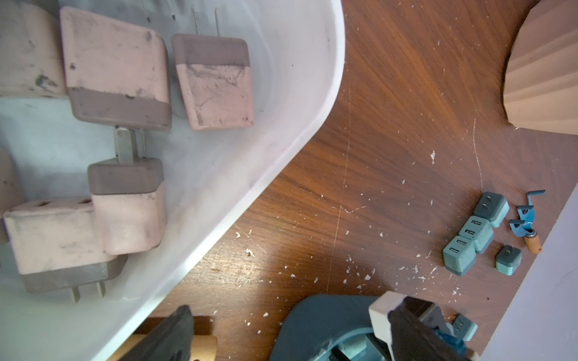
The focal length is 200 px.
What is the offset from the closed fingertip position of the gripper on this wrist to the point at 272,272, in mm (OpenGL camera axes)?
(-17, -26, -106)

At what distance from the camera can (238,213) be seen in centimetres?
10.6

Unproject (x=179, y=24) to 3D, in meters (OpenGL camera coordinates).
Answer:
(-0.067, 0.095, -0.124)

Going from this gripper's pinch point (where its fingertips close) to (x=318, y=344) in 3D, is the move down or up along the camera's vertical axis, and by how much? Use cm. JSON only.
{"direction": "down", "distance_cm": 7.2}

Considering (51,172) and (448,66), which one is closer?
(51,172)

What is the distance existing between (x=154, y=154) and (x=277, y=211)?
0.338 ft

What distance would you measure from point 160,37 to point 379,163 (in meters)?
0.210

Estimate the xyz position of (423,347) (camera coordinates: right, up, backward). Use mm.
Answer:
(46, -51, -70)

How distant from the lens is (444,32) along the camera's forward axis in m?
0.213

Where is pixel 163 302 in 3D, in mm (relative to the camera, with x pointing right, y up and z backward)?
(-102, -85, -164)

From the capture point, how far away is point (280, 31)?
133mm

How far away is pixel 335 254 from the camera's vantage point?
23.2 centimetres

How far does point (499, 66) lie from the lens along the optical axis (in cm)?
26.5

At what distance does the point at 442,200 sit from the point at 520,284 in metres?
0.533

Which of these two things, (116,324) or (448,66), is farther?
(448,66)

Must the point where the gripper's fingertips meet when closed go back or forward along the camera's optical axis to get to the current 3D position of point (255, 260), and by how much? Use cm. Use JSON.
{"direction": "forward", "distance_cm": 9.5}

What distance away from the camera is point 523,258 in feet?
1.634

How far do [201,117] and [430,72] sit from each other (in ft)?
0.795

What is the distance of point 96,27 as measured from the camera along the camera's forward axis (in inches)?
3.61

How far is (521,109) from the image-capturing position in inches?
10.55

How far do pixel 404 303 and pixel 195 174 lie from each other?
188mm

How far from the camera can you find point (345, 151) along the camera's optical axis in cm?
20.1

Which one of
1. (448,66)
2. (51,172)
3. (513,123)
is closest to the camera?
(51,172)

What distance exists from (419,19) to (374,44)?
0.196 feet

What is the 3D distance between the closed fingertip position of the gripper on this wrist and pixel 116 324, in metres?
0.093

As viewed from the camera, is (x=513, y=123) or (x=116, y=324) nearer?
(x=116, y=324)

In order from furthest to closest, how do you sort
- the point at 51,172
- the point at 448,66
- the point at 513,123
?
the point at 513,123 → the point at 448,66 → the point at 51,172
